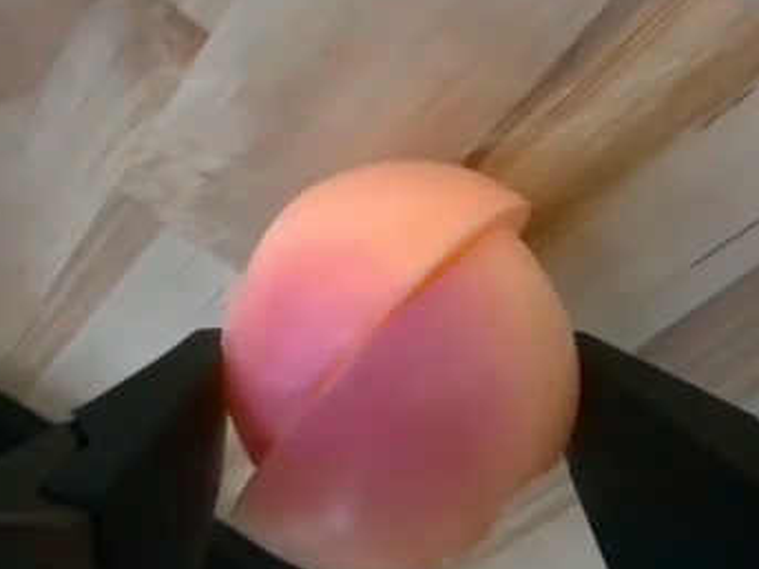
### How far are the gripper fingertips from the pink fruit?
Roughly 2.8 centimeters

